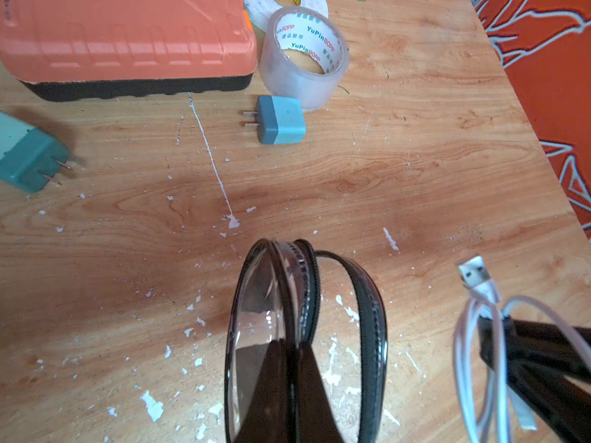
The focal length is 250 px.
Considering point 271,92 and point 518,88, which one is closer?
point 271,92

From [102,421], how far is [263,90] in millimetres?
304

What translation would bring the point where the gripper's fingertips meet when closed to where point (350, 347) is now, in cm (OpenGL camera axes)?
(5.2, -6.3, -14.1)

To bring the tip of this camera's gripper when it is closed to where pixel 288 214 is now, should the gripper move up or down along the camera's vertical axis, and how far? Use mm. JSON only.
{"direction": "up", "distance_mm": 55}

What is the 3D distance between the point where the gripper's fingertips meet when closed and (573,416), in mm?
122

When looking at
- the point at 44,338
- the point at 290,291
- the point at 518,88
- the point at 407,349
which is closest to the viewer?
the point at 290,291

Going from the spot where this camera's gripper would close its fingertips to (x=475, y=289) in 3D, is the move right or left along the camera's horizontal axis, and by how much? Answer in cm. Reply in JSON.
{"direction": "right", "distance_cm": 9.1}

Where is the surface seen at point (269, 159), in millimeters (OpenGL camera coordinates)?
(-27, 62, -261)

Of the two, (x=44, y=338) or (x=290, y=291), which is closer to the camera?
(x=290, y=291)

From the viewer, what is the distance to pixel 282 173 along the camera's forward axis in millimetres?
262

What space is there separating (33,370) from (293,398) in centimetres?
20.1

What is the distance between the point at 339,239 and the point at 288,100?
146mm

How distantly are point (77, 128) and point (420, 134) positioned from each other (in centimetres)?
38.6

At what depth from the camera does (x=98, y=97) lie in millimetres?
218

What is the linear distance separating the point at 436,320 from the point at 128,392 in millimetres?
289

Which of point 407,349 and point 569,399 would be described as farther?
point 407,349

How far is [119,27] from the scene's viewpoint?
0.187 meters

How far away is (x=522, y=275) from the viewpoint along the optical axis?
1.093 ft

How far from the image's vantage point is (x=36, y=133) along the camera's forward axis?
178 millimetres

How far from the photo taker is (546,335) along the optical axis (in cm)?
11.7

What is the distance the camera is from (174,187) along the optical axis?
0.224m

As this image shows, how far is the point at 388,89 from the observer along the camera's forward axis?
34.7 centimetres

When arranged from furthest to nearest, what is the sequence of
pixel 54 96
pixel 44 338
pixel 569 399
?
pixel 54 96, pixel 44 338, pixel 569 399

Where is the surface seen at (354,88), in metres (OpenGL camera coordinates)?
(0.079, 0.166, -0.326)

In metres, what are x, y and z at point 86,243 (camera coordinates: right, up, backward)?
(-0.162, -0.016, -0.193)

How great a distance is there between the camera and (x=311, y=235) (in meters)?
0.254

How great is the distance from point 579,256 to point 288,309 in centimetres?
52.8
